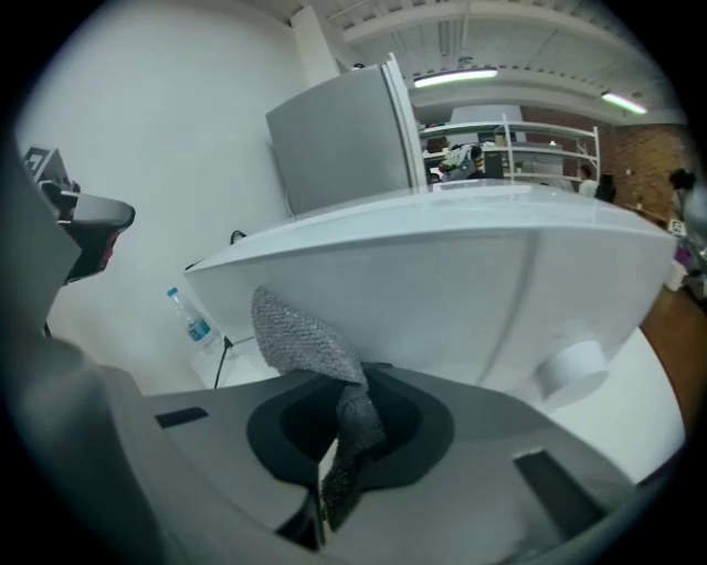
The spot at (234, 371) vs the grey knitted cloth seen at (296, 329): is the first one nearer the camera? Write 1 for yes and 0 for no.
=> 0
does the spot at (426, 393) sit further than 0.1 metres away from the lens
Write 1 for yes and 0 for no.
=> 0
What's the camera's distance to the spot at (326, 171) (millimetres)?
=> Depth: 583 millimetres.
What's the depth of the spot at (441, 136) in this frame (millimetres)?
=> 2384 millimetres from the camera.
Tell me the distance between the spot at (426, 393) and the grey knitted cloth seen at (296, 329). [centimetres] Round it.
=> Around 7 centimetres, point to point.
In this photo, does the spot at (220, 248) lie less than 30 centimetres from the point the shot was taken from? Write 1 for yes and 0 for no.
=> 0
